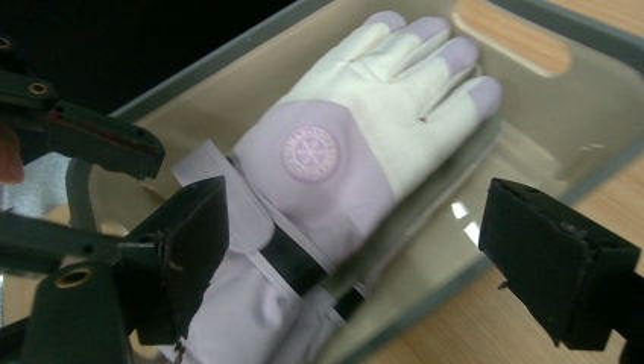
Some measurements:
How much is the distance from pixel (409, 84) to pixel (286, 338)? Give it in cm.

14.6

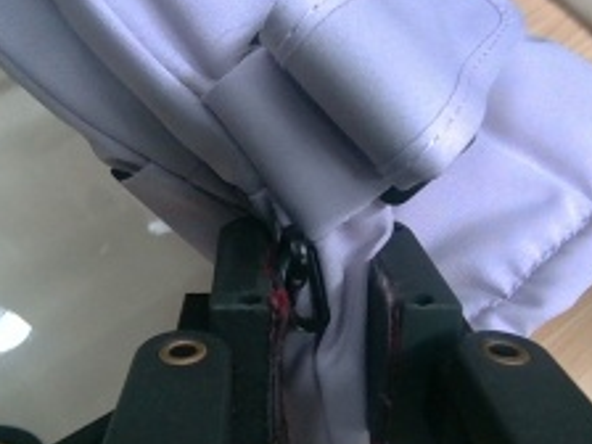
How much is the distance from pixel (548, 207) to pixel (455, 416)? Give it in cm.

8.0

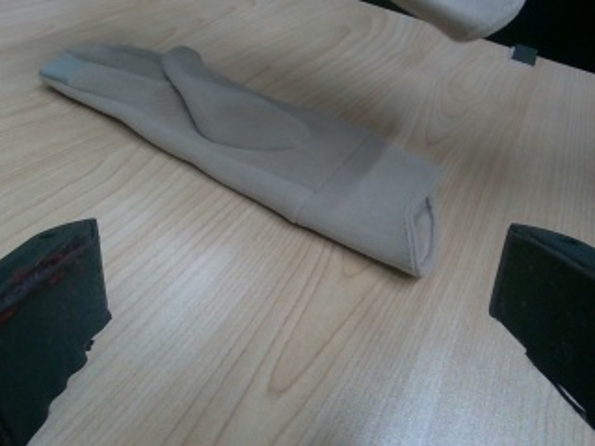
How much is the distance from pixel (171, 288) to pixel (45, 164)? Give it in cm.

9.7

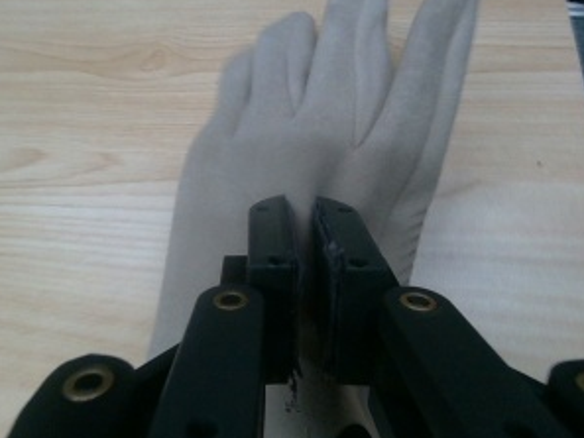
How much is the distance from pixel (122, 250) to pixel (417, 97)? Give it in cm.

12.5

